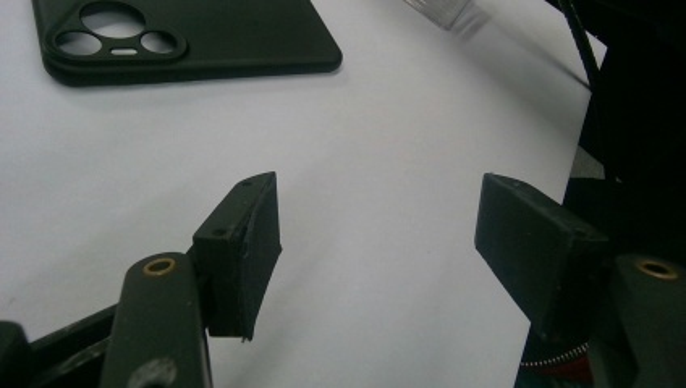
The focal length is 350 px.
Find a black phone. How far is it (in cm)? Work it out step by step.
Position in the image: (186, 41)
Edge pixels: (39, 42), (335, 42)
Size in pixels = 335 - 39 = 296 px
True size ≈ 16.2 cm
Distance = focal length × true size / size in pixels = 350 × 16.2 / 296 = 19.2 cm
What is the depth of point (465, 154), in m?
0.248
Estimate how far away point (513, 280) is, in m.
0.088
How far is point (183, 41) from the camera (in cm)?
19.2
